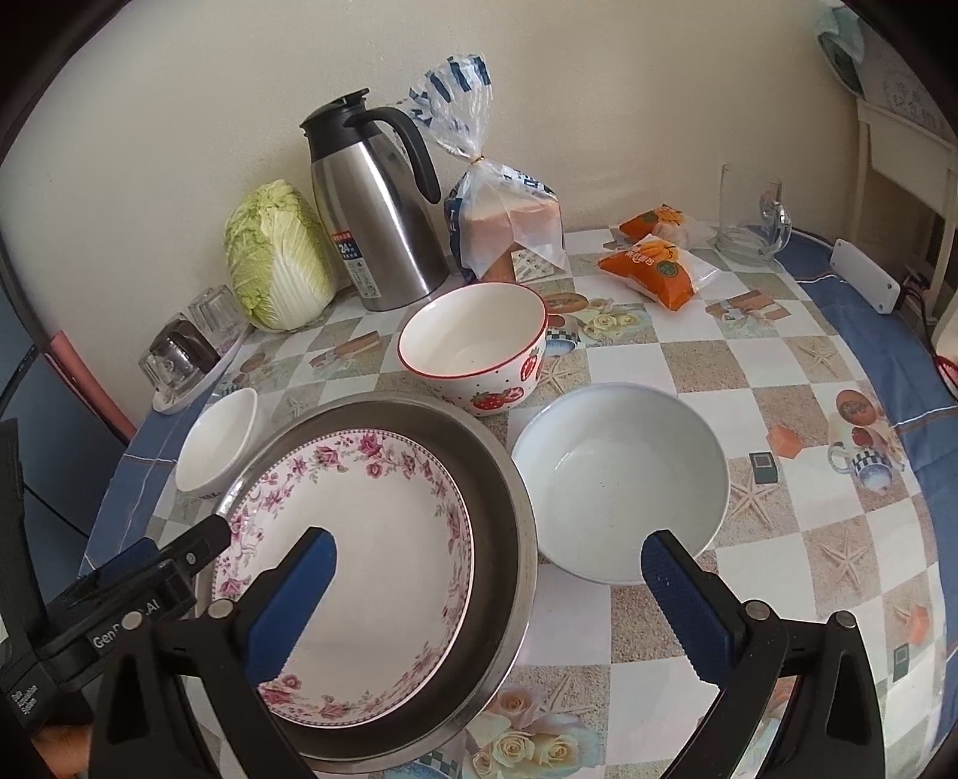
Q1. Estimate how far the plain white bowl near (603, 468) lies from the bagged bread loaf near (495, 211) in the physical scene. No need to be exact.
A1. 265 mm

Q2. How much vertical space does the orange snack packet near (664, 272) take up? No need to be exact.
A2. 42 mm

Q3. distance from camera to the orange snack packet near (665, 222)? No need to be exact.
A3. 356 mm

